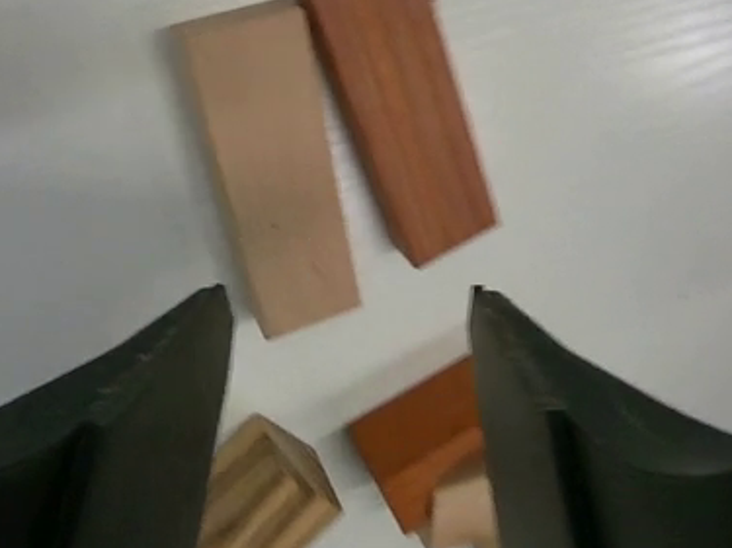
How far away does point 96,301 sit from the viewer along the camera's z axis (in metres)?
0.209

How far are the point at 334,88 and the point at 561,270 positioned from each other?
11.5cm

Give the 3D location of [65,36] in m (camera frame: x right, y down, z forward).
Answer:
(-0.070, -0.055, 0.174)

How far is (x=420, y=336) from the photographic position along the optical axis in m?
0.259

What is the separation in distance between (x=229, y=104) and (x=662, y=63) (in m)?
0.145

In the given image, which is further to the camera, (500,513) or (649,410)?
(500,513)

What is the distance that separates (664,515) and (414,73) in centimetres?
15.8

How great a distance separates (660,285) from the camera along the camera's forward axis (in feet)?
0.961

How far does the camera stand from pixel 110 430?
0.300 ft

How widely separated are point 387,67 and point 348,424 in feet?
0.417

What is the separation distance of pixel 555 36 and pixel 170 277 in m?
0.132

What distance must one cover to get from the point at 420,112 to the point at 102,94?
0.265 ft

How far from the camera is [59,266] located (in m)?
0.200

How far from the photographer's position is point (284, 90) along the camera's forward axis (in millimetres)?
185

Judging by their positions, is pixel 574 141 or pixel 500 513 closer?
pixel 500 513

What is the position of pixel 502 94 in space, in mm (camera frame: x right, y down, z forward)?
(41, -54, 225)

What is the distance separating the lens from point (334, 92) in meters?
0.199

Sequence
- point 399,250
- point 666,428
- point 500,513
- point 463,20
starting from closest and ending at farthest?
point 666,428, point 500,513, point 463,20, point 399,250

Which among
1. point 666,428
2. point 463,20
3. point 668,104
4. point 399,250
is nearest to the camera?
point 666,428

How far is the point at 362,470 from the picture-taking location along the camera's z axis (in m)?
0.279

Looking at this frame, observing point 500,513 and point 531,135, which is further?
point 531,135

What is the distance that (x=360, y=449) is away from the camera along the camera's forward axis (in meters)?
0.255

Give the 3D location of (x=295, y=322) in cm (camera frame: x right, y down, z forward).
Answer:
(-2.0, 1.3, 21.9)
